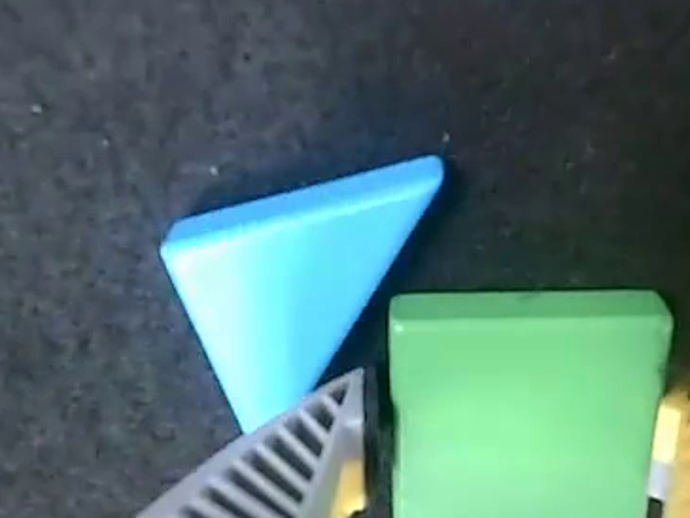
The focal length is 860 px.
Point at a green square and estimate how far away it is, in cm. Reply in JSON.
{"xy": [524, 390], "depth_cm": 11.1}
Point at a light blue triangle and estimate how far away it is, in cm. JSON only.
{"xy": [276, 275], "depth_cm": 10.5}
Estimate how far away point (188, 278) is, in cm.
10.5
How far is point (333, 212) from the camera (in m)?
0.10
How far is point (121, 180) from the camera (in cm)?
10.5
